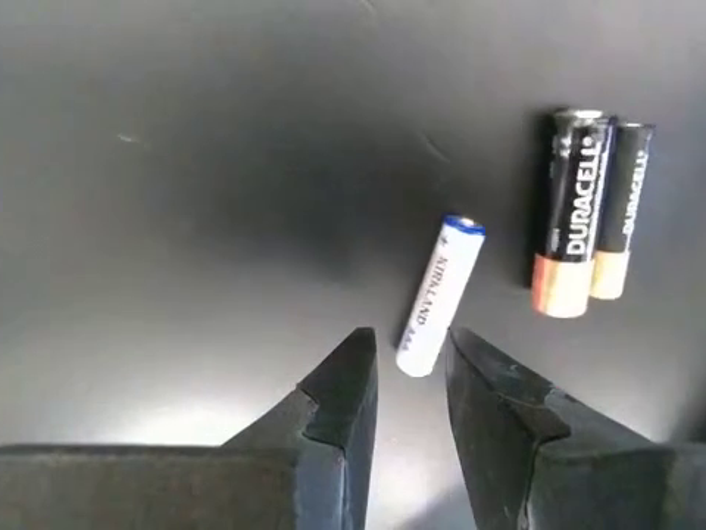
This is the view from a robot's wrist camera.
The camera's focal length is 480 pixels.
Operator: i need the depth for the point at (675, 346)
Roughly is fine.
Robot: 13 cm
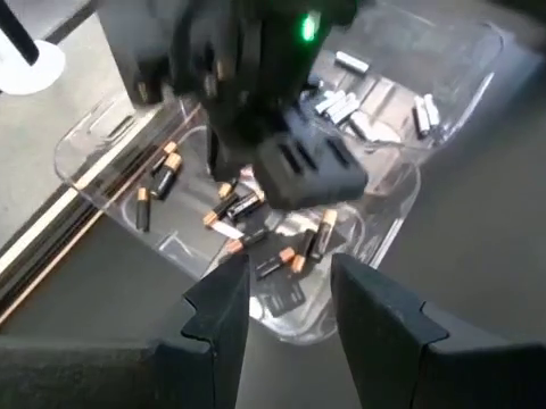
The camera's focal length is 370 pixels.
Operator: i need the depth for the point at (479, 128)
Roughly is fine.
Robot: 42 cm
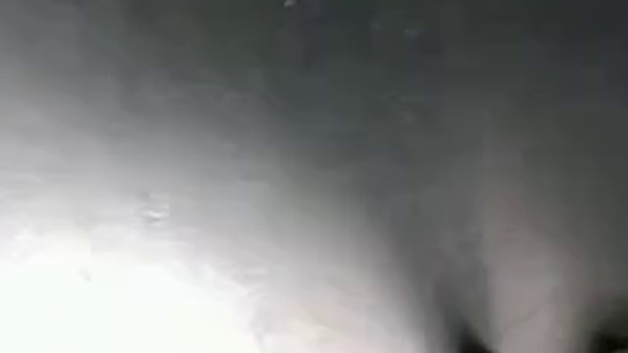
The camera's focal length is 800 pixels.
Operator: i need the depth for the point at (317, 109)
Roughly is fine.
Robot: 8 cm
